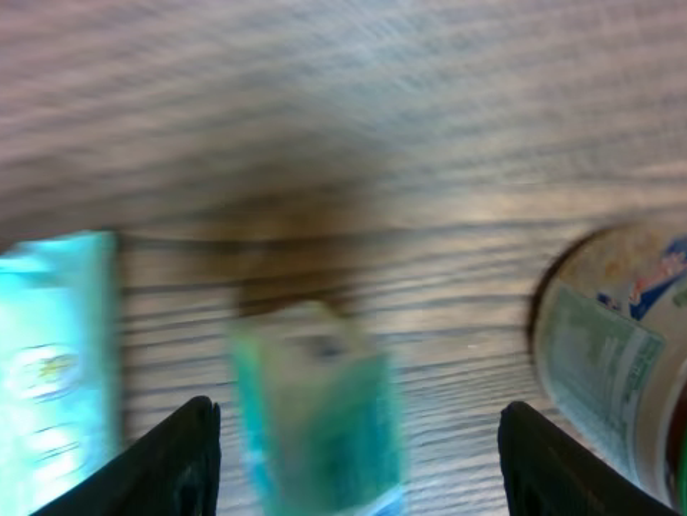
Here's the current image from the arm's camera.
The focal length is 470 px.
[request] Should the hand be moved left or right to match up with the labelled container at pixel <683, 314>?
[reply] right
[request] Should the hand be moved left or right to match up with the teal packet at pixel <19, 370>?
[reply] left
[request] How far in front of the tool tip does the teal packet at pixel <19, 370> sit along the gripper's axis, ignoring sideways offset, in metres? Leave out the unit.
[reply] 0.007
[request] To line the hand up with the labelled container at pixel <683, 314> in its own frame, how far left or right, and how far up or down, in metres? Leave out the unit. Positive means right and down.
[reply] 0.061, -0.024
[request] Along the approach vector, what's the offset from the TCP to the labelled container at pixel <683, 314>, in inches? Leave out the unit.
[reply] 0.2
